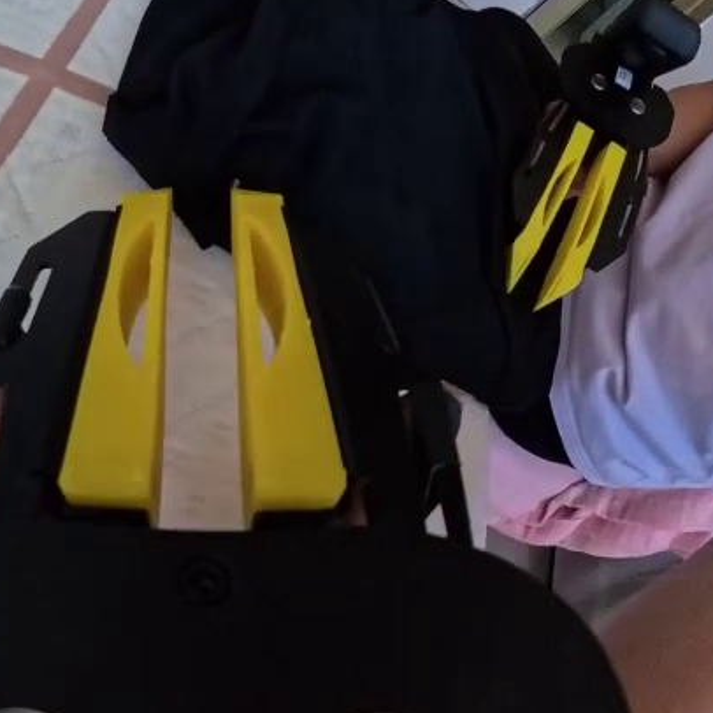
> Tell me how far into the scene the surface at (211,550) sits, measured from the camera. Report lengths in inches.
2.3in
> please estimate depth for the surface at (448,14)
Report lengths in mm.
340mm
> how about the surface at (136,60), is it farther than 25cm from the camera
no
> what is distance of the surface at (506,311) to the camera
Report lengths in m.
0.290m
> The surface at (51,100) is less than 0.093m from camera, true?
no
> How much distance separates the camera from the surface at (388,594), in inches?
2.3in
